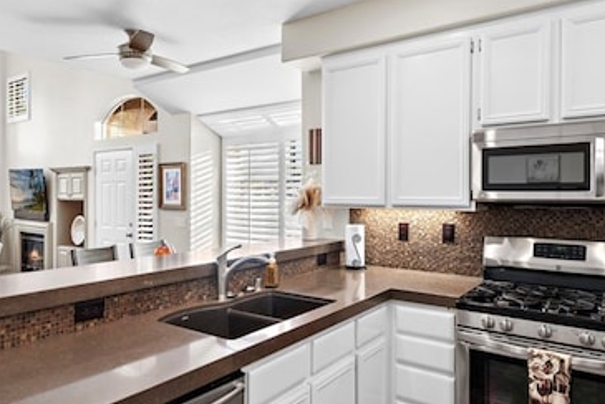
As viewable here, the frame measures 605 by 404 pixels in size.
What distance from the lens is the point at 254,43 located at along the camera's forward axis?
3.79 meters

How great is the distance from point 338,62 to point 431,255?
143cm

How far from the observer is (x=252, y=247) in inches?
124

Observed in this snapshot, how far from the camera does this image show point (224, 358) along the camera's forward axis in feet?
5.18

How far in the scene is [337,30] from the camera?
3.17m

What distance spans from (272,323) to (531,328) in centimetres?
116

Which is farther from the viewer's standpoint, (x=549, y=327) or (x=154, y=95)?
(x=154, y=95)

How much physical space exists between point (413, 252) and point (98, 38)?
2.88 m

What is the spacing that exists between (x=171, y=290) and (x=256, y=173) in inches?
114

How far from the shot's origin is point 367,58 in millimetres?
3082

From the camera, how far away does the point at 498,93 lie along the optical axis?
2.66 m

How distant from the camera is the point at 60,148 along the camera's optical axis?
657 cm

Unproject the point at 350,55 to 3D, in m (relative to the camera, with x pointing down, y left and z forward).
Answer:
(-0.97, -0.31, 3.16)

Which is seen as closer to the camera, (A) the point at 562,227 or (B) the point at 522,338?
(B) the point at 522,338

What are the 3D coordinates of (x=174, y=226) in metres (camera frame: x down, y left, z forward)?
(0.28, 1.47, 5.35)

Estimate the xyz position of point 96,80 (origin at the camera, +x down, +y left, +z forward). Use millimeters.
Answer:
(-1612, 2735, 6122)

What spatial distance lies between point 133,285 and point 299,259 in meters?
1.32

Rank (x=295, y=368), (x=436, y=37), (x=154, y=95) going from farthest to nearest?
1. (x=154, y=95)
2. (x=436, y=37)
3. (x=295, y=368)

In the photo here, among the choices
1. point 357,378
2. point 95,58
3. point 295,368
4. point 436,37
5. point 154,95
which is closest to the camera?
point 295,368

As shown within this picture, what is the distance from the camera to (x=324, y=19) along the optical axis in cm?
323

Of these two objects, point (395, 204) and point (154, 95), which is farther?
point (154, 95)

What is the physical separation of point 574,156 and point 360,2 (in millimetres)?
1563

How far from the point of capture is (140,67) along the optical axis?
343 cm
